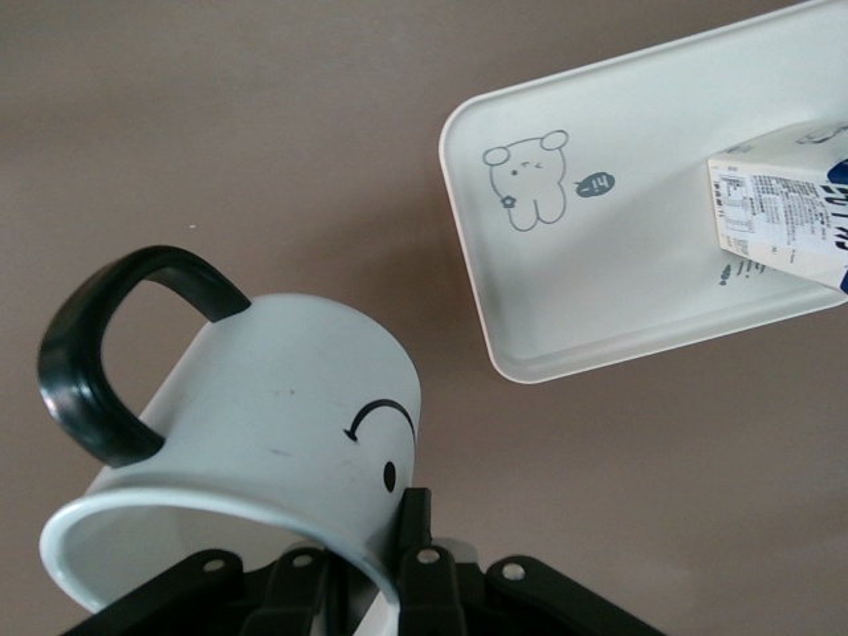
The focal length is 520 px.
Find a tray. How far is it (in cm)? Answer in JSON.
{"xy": [575, 168], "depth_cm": 35.9}
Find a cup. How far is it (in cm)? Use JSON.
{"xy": [272, 443], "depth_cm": 12.1}
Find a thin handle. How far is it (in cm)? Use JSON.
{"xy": [81, 400], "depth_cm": 10.4}
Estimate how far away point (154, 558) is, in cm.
15.7
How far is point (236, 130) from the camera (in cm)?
34.1
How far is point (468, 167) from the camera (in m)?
0.35
